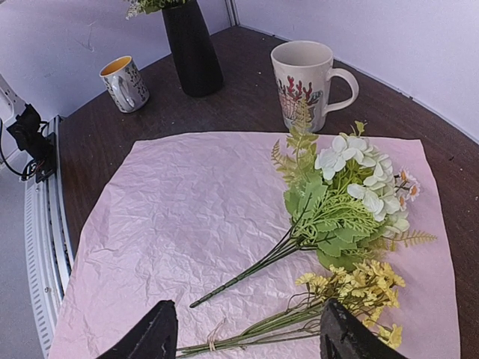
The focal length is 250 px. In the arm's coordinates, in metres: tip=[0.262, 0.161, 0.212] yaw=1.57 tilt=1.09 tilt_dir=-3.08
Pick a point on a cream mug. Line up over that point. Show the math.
Cream mug: pixel (304, 71)
Going straight down, the gripper lands at: (272, 336)
Gap right in the picture: about 0.076 m
Gap up in the picture: about 0.295 m
Picture right, in the arm's axes = (cos(yaw), sin(yaw)) = (cos(1.57), sin(1.57)) = (0.001, 1.000)
Picture up, in the arm's axes = (-sin(yaw), cos(yaw)) = (-1.000, 0.001)
Move = gap right * picture right + gap up * picture up = 0.076 * (0.001, 1.000) + 0.295 * (-1.000, 0.001) = (-0.295, 0.076) m
New position = tip + move = (0.262, 0.161) + (-0.295, 0.076) = (-0.033, 0.237) m
Distance to move = sqrt((-0.295)^2 + 0.076^2) = 0.305 m
Lined up already (within 0.02 m)? 0.305 >= 0.02, so no
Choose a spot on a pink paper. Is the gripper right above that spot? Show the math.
Pink paper: pixel (190, 211)
Going straight down, the gripper lands at: (272, 336)
Gap right in the picture: about -0.108 m
Gap up in the picture: about 0.177 m
Picture right, in the arm's axes = (cos(yaw), sin(yaw)) = (cos(1.57), sin(1.57)) = (0.001, 1.000)
Picture up, in the arm's axes = (-sin(yaw), cos(yaw)) = (-1.000, 0.001)
Move = gap right * picture right + gap up * picture up = -0.108 * (0.001, 1.000) + 0.177 * (-1.000, 0.001) = (-0.177, -0.108) m
New position = tip + move = (0.262, 0.161) + (-0.177, -0.108) = (0.085, 0.053) m
Distance to move = sqrt((-0.177)^2 + (-0.108)^2) = 0.207 m
Lined up (within 0.02 m)? 0.207 >= 0.02, so no
